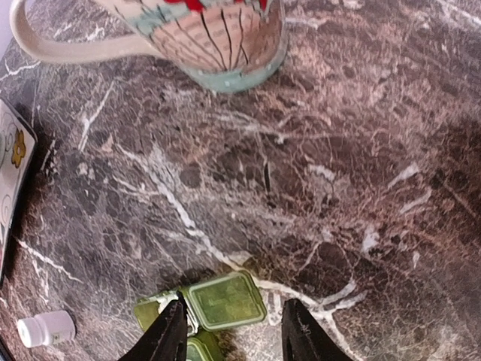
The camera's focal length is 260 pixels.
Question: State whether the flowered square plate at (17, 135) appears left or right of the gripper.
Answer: Left

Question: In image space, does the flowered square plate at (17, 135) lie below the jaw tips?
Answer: Nope

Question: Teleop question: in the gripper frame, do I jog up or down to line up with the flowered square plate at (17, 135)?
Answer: Up

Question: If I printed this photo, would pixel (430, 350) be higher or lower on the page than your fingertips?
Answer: Lower

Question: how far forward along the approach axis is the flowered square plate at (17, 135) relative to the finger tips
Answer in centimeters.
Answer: Approximately 17.2 centimeters

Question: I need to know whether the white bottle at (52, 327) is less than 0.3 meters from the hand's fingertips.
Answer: Yep

